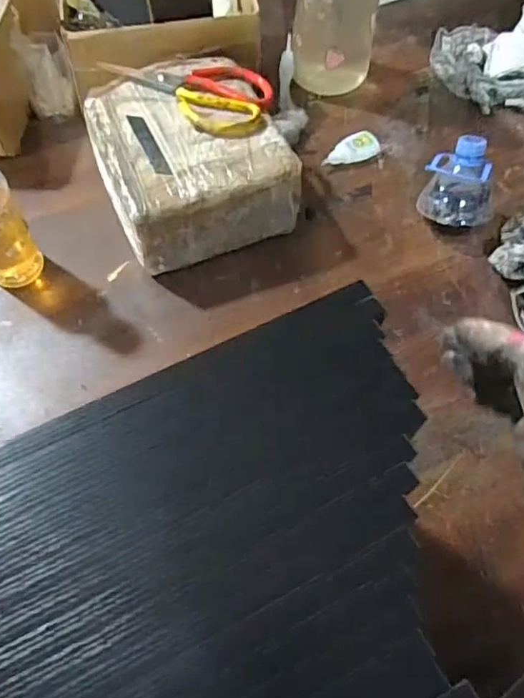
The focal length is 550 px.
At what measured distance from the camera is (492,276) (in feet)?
2.20

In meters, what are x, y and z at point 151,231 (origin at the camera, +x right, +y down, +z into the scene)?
(-0.118, -0.122, 0.586)

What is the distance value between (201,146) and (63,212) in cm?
20.4

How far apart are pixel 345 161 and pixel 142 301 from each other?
12.91 inches

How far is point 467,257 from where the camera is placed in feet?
2.24

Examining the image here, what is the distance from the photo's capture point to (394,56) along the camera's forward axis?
88.2cm

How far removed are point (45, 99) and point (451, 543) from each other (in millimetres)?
723

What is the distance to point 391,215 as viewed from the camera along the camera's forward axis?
2.349 feet

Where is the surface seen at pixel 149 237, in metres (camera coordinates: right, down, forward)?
(-0.121, -0.117, 0.590)

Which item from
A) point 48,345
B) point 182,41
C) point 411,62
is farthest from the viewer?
point 411,62

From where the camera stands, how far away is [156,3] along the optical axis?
68.1 cm

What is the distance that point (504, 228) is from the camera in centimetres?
70.5

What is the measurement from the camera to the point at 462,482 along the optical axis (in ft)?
1.79

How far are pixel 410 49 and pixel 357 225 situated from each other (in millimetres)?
368

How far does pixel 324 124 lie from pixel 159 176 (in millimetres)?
300

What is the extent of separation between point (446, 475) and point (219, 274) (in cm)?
33.7

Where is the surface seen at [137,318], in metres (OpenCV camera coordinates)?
(-0.143, -0.033, 0.625)

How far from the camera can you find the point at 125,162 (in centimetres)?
60.3

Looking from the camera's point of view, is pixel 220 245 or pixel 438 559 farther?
pixel 220 245

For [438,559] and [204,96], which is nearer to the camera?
[438,559]

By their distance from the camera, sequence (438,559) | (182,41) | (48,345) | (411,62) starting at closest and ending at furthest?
(438,559), (48,345), (182,41), (411,62)

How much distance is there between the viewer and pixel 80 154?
74.1 centimetres

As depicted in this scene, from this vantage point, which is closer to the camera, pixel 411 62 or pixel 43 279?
pixel 43 279
